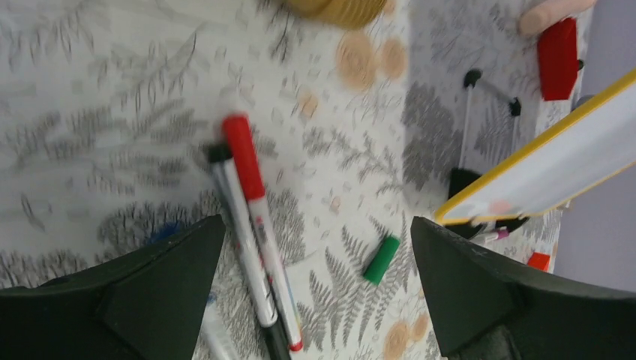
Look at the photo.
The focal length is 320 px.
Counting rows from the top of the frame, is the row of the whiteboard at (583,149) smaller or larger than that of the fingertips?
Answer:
Smaller
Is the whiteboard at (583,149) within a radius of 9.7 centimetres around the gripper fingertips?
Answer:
No
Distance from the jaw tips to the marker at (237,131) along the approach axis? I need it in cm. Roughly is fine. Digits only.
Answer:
3
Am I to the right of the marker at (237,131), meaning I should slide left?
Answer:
Yes
